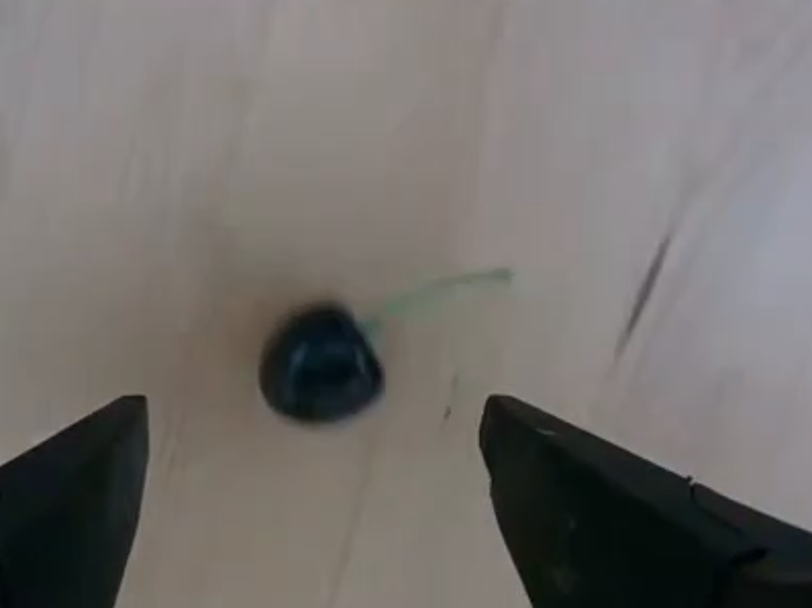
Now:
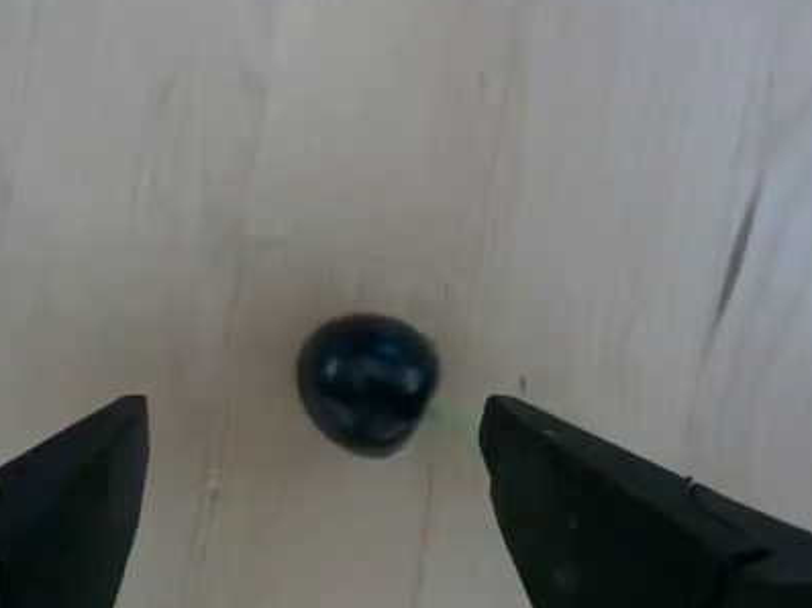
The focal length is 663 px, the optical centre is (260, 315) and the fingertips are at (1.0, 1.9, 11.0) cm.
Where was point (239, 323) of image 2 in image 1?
[208, 308]
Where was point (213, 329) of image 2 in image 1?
[184, 311]
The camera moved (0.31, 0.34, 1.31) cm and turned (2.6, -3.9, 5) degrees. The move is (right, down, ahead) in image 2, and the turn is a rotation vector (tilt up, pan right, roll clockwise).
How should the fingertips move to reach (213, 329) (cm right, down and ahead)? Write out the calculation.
Match in image 1: (184, 311)
Lens distortion: small
Corrected for the turn = (184, 311) rotated by (-2.6, 3.9, -5) degrees = (231, 346)
Disparity in x = 231 − 213 = 18 px
Pixels from centre = 231 − 260 = -29 px
Depth = (focal length × move right − pixels from centre × move ahead) ÷ disparity = (663 × 0.31 − (-29) × 1.31) ÷ 18 = (205.53 − (-37.99)) ÷ 18 = 243.52 ÷ 18 = 13.5 cm
Right of the camera = (x − centre x) × depth ÷ focal length = (213 − 260) × 13.5 ÷ 663 = -1.0 cm
Down from the camera = (y − centre y) × depth ÷ focal length = (329 − 315) × 13.5 ÷ 663 = 0.3 cm
From the fingertips = (right, down, depth) − fingertips = (-1.0, 0.3, 13.5) − (1.0, 1.9, 11.0) = (-2.0, -1.6, 2.5) cm
Between the fingers? no
